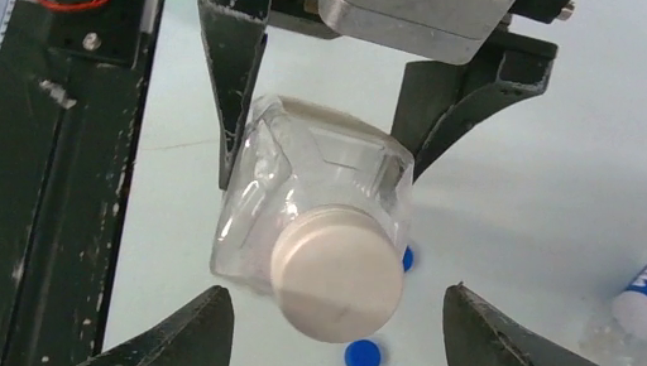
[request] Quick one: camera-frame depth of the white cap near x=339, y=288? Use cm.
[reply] 16.1 centimetres
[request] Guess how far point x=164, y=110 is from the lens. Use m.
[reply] 0.503 metres
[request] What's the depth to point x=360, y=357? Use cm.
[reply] 45.6 centimetres
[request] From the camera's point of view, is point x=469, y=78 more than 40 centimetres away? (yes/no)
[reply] no
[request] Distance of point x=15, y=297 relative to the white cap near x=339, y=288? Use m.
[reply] 0.349 metres
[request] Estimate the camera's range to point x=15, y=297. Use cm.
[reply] 41.0 centimetres
